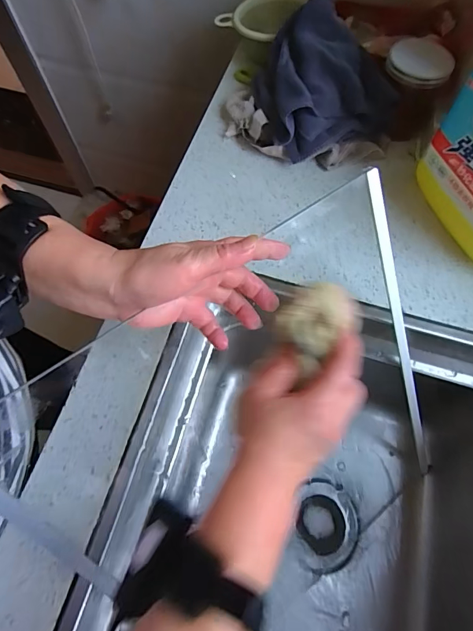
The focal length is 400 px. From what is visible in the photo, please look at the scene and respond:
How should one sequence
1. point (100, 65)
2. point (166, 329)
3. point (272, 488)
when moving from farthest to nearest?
point (100, 65) > point (166, 329) > point (272, 488)

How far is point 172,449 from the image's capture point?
0.469 meters

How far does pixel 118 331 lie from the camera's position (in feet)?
1.479

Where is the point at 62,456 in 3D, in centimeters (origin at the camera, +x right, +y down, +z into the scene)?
(-16.4, 12.4, 41.3)

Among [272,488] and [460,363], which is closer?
[272,488]

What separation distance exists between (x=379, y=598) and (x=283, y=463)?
0.413m

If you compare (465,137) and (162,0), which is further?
(162,0)

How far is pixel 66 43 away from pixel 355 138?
720mm

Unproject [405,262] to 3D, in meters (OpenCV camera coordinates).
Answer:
(0.210, -0.074, 0.482)

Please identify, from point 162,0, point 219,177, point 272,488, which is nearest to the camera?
point 272,488

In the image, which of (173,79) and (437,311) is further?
(173,79)

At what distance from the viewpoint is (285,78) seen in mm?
473

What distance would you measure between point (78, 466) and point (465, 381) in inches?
17.38

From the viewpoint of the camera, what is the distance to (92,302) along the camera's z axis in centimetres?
28.5

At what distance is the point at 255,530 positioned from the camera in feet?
0.921

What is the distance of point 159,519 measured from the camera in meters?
0.315

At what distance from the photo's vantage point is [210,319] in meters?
0.348

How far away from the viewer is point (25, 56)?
0.856 meters

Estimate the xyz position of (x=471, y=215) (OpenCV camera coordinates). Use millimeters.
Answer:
(276, -123, 444)

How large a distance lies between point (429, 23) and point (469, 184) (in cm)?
29.3

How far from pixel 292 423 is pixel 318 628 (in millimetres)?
421

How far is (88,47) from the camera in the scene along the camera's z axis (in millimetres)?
801

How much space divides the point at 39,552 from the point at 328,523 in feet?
1.302
